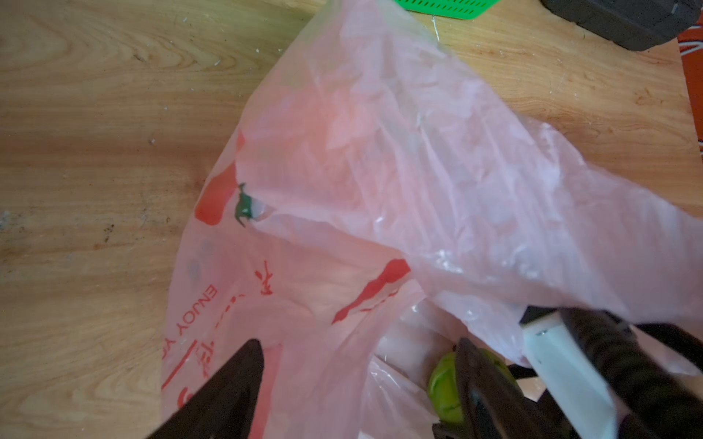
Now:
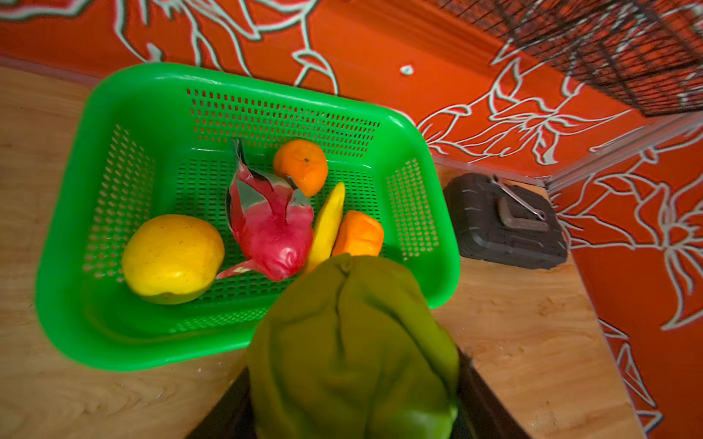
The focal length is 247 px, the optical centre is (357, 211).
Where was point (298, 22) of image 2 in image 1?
out of view
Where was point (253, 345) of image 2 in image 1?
moved
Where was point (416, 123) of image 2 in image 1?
out of view
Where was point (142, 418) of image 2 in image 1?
[201, 81]
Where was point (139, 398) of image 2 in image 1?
[193, 61]
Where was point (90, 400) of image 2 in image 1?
[139, 46]
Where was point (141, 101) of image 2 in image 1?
out of view
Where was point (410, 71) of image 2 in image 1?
out of view
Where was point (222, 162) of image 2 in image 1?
out of view
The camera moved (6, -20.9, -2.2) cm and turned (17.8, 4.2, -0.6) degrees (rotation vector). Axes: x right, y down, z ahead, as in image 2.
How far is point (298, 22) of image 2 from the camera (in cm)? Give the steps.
Same point in image 1: out of view, so can't triangulate
Depth by eye ≈ 30.0 cm
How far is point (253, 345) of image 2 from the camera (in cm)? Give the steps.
Same point in image 1: it moved, so can't triangulate
Depth by eye ≈ 7.3 cm
